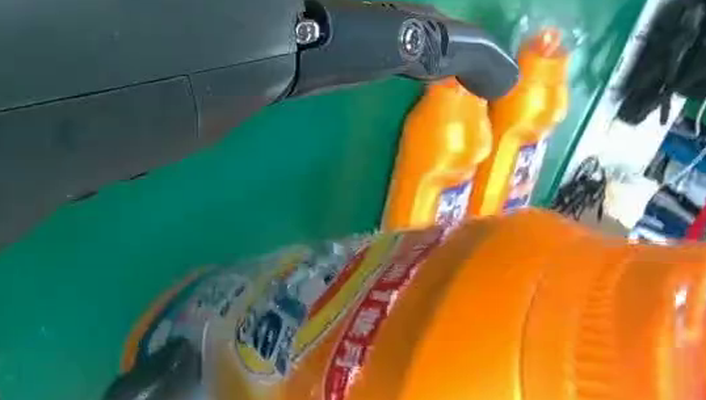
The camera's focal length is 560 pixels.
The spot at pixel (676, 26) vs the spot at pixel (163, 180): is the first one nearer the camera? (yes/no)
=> No.
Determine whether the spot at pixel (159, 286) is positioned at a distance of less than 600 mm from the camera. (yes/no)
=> Yes.
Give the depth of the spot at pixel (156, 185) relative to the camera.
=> As far as I can tell, the spot at pixel (156, 185) is 342 mm from the camera.
